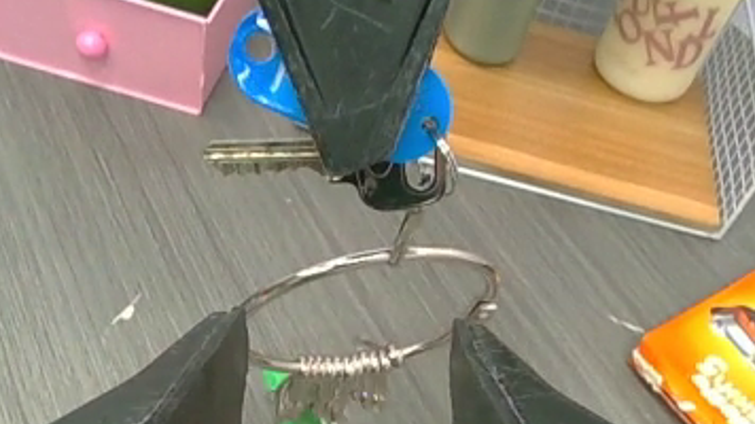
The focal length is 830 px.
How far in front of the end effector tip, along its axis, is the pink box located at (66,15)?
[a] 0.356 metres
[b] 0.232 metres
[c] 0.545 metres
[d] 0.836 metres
[a]
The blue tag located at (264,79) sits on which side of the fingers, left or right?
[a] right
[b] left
[b]
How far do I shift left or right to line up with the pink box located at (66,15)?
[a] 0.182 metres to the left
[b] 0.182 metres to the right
[a]
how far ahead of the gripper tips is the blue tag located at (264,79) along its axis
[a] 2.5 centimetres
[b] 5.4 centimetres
[b]
